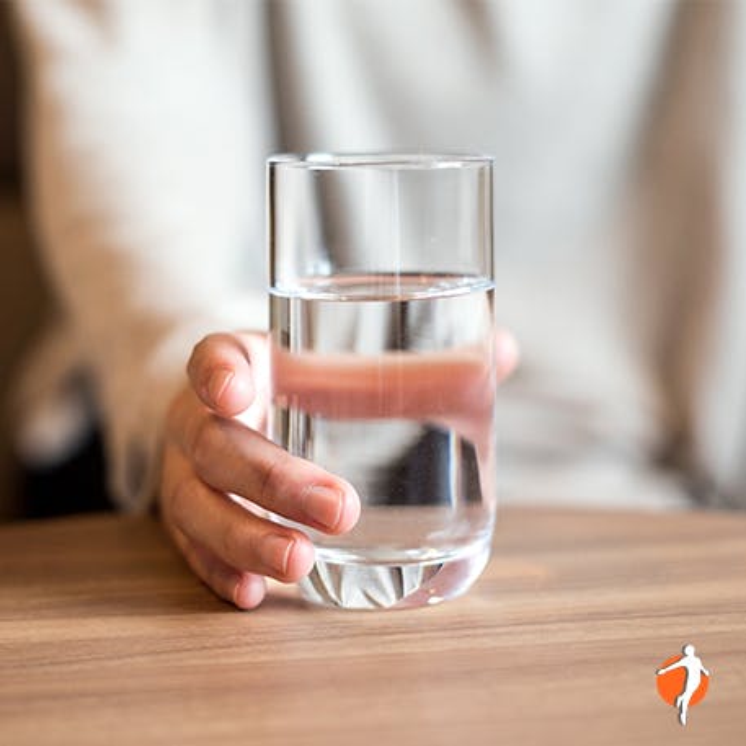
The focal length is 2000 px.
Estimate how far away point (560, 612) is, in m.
0.576
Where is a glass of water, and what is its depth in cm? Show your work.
Position in the image: (389, 363)
Endpoints: (369, 154), (408, 604)
Apparent span = √((408 − 369)² + (604 − 154)²) = 452 px
Real span ≈ 13.0 cm
Depth = focal length × real span ÷ apparent span = 2000 × 13.0 ÷ 452 = 57.5 cm
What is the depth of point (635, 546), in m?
0.646
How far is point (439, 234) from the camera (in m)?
0.589
